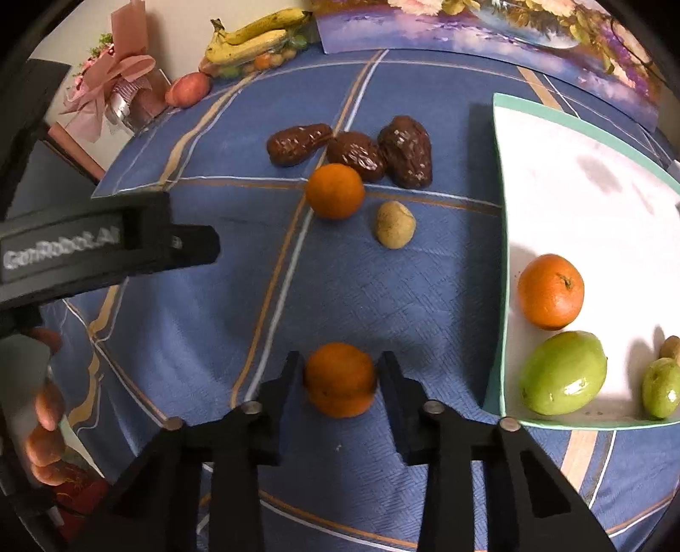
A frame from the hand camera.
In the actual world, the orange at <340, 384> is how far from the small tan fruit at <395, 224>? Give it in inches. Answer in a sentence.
A string stretched from the orange at <340, 384> to the small tan fruit at <395, 224> would measure 3.4 inches.
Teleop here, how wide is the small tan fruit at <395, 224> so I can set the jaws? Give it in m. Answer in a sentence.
The width of the small tan fruit at <395, 224> is 0.023 metres.
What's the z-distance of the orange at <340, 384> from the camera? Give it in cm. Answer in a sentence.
From where the picture was taken, the orange at <340, 384> is about 10.6 centimetres away.
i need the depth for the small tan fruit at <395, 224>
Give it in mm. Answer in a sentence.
Measured from the camera, the small tan fruit at <395, 224> is 136 millimetres away.
